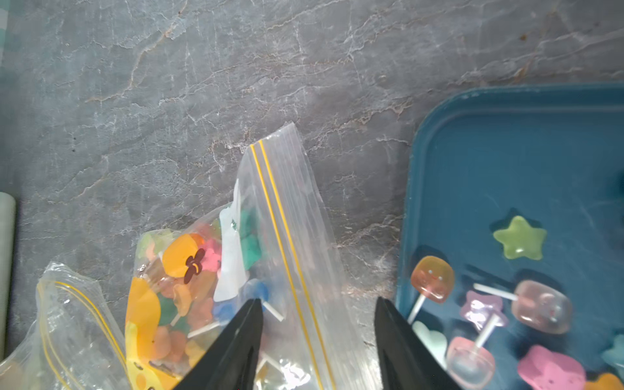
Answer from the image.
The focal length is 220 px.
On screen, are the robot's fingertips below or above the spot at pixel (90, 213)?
Below

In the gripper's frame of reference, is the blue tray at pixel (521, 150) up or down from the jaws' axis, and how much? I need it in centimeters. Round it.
5 centimeters up

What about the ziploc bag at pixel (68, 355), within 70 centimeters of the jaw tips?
Yes

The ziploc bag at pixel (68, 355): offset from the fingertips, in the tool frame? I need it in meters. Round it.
0.27 meters left, 0.17 meters down, 0.07 meters forward

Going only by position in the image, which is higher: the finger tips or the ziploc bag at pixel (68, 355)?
The finger tips

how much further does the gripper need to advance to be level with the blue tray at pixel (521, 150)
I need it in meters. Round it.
Roughly 0.06 meters

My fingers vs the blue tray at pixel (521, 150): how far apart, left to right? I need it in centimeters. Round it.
12 centimeters right

